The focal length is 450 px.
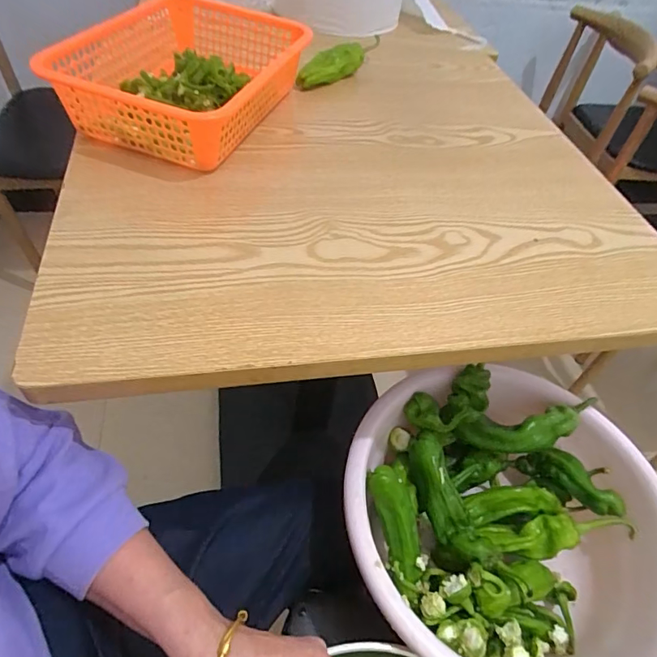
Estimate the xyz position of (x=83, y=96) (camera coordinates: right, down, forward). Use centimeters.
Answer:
(-23.0, -21.7, 42.6)

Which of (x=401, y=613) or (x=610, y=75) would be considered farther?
(x=610, y=75)

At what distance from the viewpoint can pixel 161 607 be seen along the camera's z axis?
11.46 inches

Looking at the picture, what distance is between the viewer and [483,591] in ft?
1.491

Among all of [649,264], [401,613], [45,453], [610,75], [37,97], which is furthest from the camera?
[610,75]

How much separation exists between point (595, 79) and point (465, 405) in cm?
119.8

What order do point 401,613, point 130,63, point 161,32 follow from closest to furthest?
point 401,613 < point 161,32 < point 130,63

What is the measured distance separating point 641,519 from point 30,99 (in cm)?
138.7

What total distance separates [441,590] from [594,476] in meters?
0.226

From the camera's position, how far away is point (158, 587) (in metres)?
0.299

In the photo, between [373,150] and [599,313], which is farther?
[373,150]

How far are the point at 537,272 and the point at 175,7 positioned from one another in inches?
21.60

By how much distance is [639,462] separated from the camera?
0.498 m

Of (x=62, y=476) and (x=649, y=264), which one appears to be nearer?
(x=62, y=476)

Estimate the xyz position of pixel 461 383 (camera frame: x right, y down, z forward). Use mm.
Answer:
(161, 66, 548)

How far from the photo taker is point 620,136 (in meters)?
0.970

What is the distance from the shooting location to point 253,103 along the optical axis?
458mm

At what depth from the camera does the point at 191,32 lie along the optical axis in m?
0.603

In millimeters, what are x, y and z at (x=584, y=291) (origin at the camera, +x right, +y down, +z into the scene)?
(229, -33, 407)

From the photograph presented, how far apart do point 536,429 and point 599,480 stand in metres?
0.096

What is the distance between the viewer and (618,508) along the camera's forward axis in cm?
49.8

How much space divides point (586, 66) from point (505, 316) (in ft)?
3.935

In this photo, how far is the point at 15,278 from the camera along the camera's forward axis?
1.124 meters
